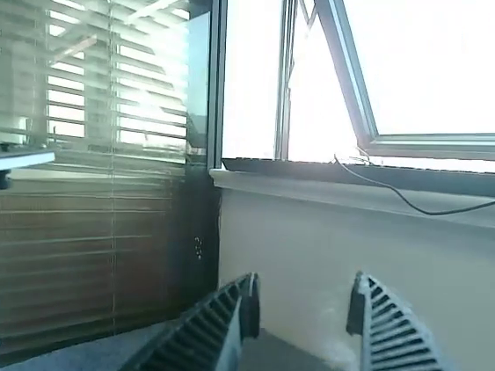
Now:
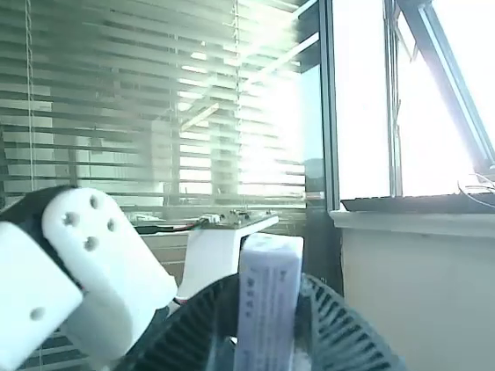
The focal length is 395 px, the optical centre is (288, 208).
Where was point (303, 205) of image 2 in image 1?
[183, 160]
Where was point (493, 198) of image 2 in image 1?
[365, 170]
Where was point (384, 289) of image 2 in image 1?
[259, 253]
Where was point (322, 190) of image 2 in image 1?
[203, 146]
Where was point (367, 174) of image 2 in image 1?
[255, 135]
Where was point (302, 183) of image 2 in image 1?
[183, 136]
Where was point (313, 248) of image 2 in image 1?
[190, 207]
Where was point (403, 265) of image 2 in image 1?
[279, 229]
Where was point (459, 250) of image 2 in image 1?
[331, 218]
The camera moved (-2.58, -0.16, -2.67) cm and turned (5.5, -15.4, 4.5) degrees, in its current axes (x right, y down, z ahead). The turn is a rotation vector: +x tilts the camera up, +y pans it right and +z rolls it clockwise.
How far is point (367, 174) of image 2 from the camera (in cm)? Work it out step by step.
Match in image 1: (255, 135)
Lens distortion: small
Corrected for the turn = (255, 135) rotated by (-5.5, 15.4, -4.5) degrees = (358, 172)
Shift in x = 358 - 367 = -9 px, too small to triangulate
Depth by eye ≈ 84.8 cm
